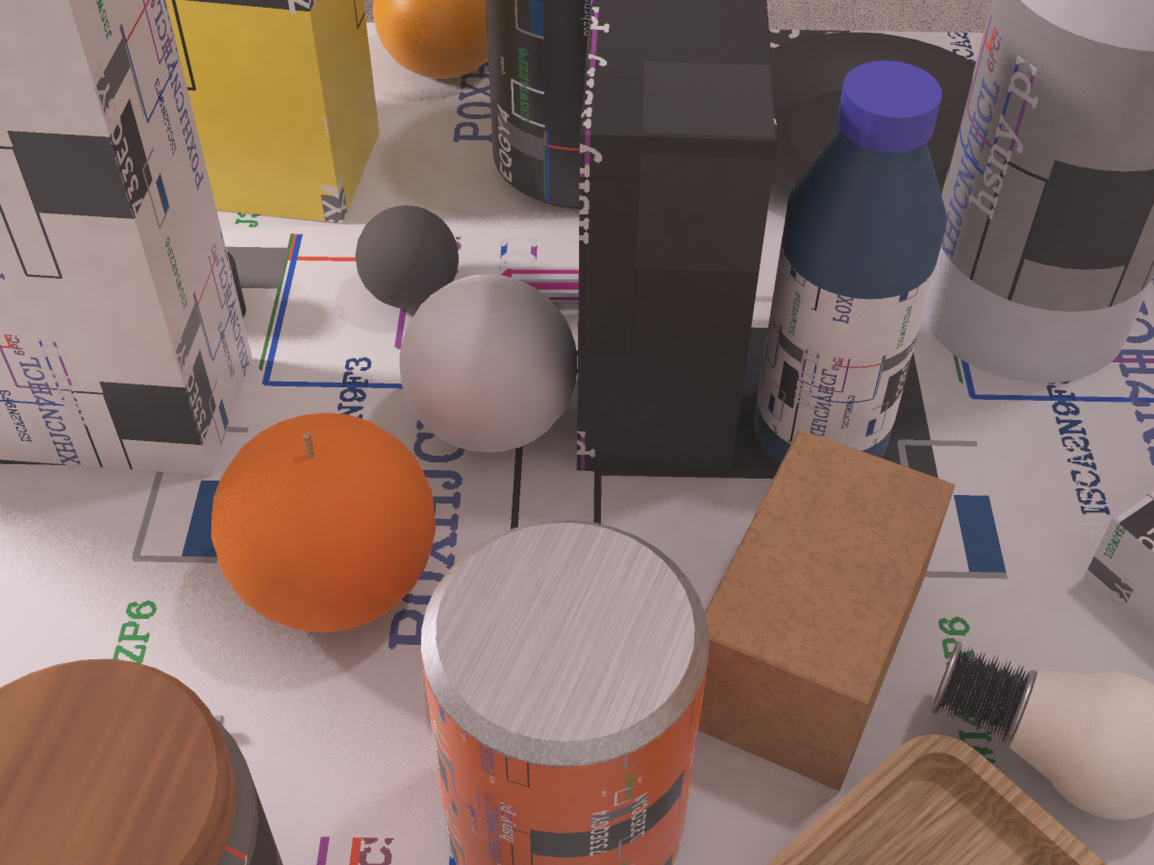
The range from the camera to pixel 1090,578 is 50 centimetres.
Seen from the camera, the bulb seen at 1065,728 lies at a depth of 42 centimetres.
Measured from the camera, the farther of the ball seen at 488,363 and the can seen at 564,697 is the ball.
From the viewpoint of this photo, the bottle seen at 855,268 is 45 centimetres away.
